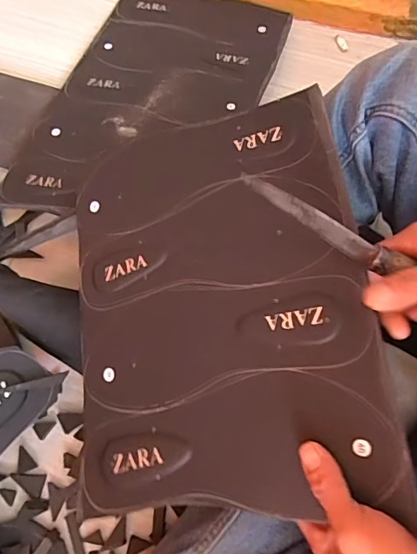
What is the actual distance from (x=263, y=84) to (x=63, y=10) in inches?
13.99

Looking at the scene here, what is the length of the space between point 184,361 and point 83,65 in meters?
0.46

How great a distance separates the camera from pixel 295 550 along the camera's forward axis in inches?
14.23

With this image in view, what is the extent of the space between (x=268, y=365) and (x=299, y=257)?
0.09 m

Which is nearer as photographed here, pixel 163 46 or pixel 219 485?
pixel 219 485

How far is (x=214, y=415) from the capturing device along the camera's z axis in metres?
0.37

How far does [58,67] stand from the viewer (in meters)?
0.66

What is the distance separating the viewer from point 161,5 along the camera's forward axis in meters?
0.68

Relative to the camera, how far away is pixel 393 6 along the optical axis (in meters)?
0.64

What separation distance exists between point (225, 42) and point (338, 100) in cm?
27.7

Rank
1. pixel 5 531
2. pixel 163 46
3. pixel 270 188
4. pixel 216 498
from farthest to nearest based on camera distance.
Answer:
pixel 163 46 > pixel 5 531 > pixel 216 498 > pixel 270 188

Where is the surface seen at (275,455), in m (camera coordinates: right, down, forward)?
(0.048, 0.128, 0.338)

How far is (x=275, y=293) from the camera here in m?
0.37

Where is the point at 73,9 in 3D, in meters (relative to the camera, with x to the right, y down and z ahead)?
(-0.207, -0.412, 0.694)

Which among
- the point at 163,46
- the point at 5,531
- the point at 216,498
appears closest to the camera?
the point at 216,498

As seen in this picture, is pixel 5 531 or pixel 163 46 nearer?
pixel 5 531

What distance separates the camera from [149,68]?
623mm

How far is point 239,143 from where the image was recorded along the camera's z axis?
422 mm

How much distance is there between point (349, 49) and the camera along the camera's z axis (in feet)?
2.16

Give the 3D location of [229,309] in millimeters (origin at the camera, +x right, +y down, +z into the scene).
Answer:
(17, 27, 386)

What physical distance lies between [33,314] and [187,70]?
37.6 cm

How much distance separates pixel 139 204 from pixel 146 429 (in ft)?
0.69

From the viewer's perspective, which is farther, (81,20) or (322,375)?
(81,20)
